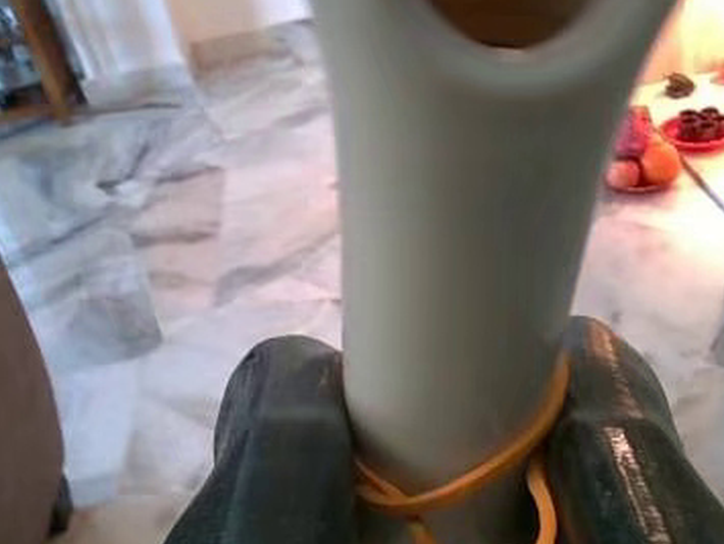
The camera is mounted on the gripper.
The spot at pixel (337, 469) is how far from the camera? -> 6.5 cm
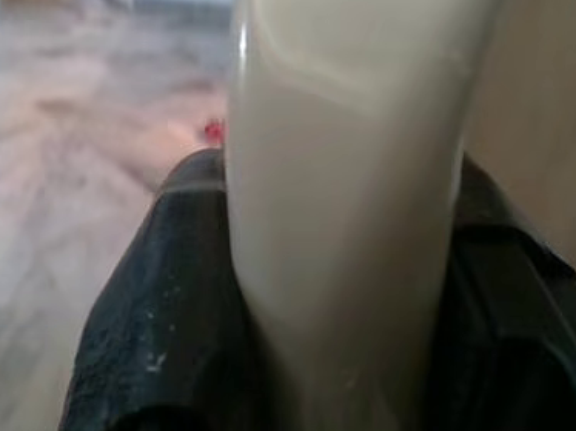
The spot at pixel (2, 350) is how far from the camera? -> 99.1 cm
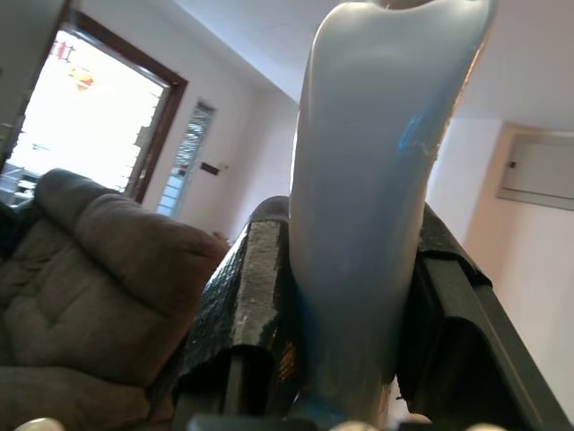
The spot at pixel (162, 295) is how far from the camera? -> 86.3 cm
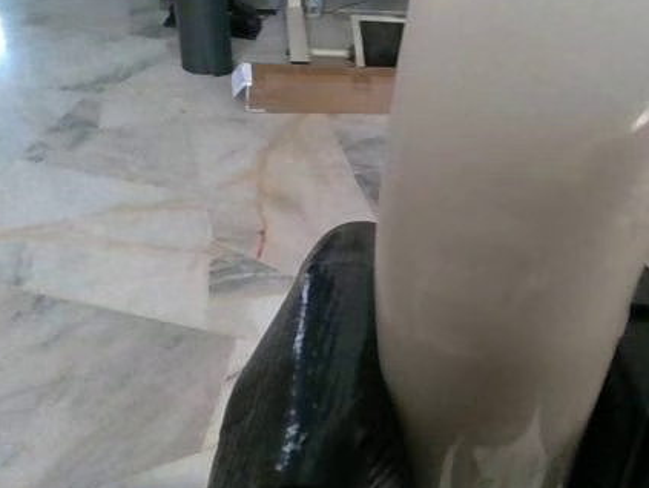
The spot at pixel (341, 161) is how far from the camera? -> 135.7 cm
